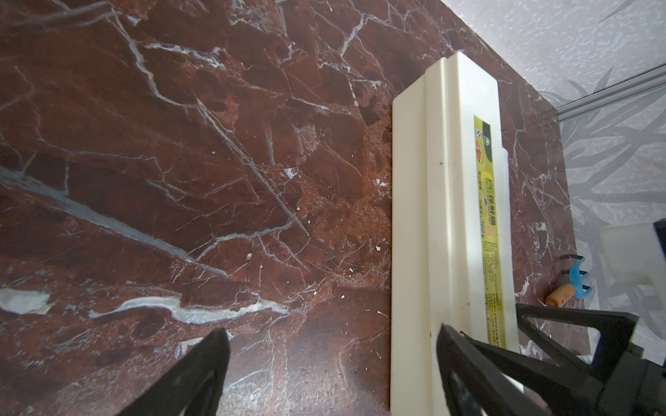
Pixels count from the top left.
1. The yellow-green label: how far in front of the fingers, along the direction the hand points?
Counting only the direction the gripper points, the yellow-green label is ahead of the jaw tips by 17.9 cm.
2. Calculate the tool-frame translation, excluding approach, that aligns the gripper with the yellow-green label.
The planar move that aligns the end effector with the yellow-green label is 15.1 cm to the right and 4.9 cm up.
